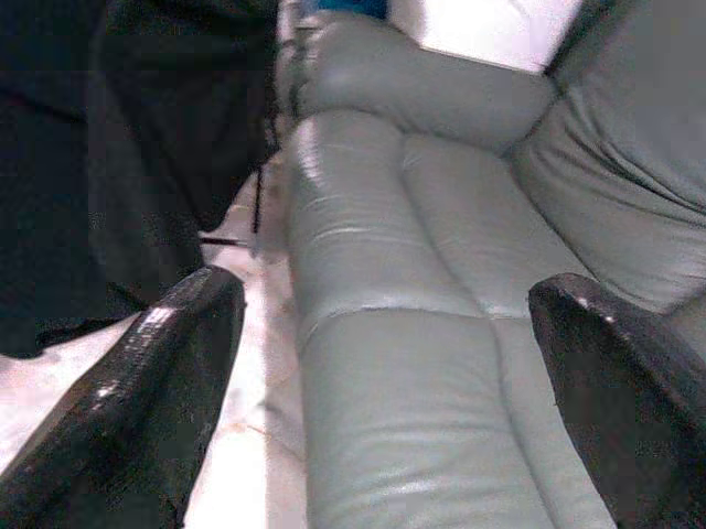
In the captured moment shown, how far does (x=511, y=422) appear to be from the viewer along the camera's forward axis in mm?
542

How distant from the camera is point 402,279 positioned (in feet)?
2.173

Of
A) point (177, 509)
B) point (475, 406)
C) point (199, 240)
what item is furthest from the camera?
point (199, 240)

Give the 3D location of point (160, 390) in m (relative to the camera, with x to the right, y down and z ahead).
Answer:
(-0.028, 0.019, 0.064)

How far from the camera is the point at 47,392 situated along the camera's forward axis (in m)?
0.881

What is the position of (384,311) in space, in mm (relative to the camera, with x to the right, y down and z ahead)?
(41, 69, 604)

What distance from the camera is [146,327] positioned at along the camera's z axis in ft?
0.234

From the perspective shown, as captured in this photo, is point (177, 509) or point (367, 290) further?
point (367, 290)

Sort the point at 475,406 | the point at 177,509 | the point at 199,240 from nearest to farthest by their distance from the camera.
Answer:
the point at 177,509 < the point at 475,406 < the point at 199,240

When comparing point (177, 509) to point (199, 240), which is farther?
point (199, 240)

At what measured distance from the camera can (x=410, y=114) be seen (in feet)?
3.287

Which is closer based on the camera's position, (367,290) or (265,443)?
(367,290)

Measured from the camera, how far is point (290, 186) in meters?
0.785

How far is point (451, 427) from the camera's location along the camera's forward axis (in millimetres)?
508

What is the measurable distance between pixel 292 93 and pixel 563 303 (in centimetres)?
96.5

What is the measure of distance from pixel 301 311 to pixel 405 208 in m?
0.322

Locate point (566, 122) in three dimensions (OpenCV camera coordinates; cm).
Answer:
(43.3, -27.9, 91.2)

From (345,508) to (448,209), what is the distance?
0.568 metres

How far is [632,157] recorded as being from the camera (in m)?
0.810

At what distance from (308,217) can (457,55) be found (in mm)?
597

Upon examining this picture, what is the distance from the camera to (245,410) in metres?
0.956

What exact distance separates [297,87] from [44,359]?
0.775 meters
